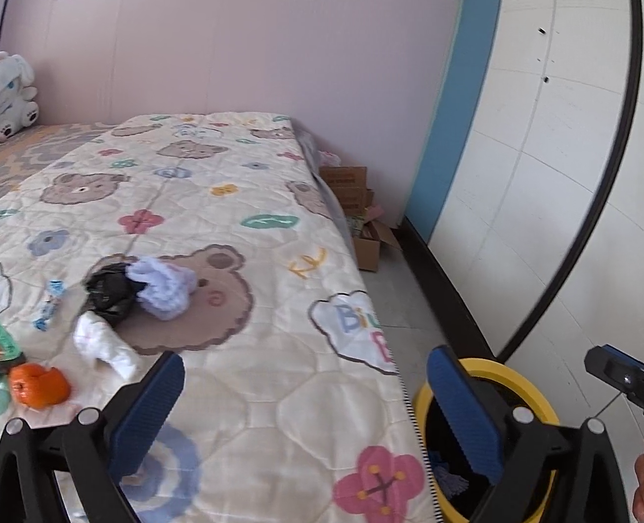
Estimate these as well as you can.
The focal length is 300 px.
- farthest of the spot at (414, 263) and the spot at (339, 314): The spot at (414, 263).
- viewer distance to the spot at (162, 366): 0.09 meters.
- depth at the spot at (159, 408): 0.08 meters.
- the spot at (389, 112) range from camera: 1.48 meters.
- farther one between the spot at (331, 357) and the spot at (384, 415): The spot at (331, 357).
